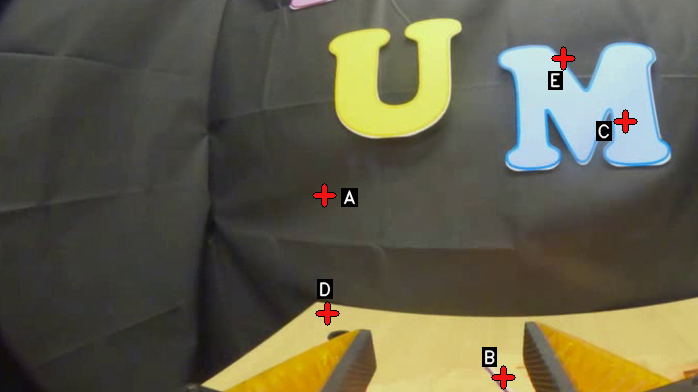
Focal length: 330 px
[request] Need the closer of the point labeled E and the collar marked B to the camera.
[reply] The collar marked B is nearer the lens.
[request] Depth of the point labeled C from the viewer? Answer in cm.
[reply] 50.1 cm.
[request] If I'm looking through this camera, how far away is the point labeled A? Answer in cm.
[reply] 86.9 cm from the camera.
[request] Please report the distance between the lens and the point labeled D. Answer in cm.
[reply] Looks like 82.4 cm.
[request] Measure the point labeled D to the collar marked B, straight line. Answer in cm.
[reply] It comes to 49.4 cm.
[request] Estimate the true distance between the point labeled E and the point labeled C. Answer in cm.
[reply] Just about 22.1 cm.
